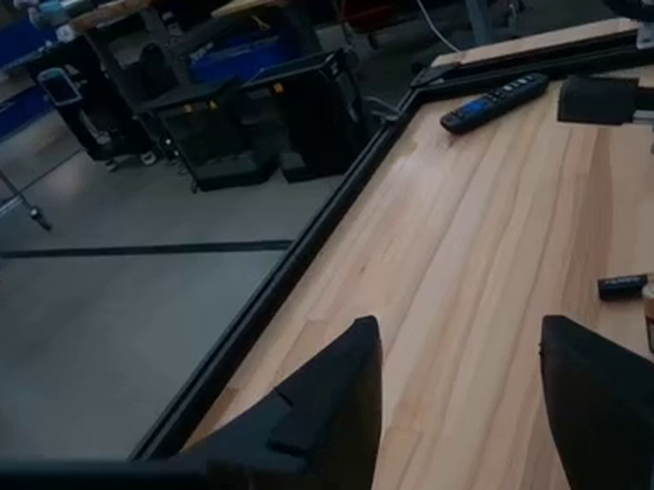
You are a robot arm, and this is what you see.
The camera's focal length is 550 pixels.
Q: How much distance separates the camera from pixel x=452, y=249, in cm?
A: About 46.8 centimeters
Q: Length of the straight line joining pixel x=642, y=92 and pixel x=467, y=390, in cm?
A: About 20.6 centimeters
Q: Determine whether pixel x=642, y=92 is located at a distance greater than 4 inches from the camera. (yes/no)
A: Yes
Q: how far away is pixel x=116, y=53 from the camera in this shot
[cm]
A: About 382.6 centimeters
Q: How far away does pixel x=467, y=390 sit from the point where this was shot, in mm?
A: About 344 millimeters
